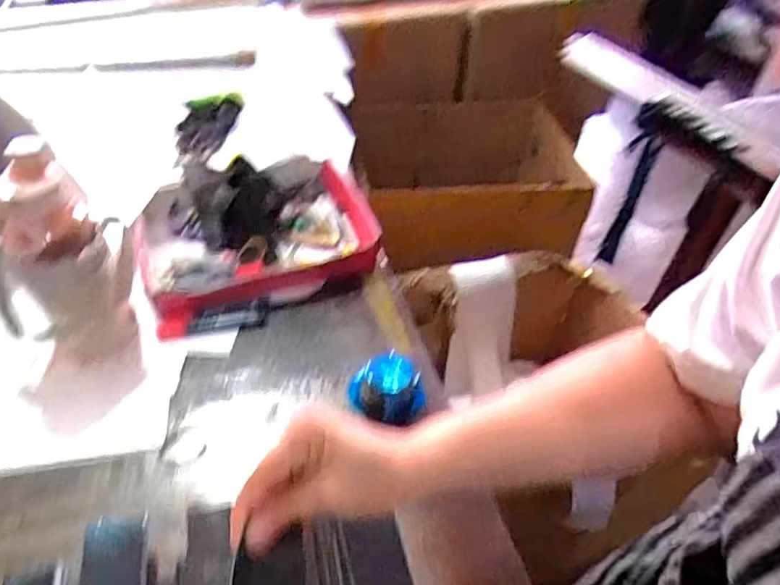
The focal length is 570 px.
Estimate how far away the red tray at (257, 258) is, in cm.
81.0
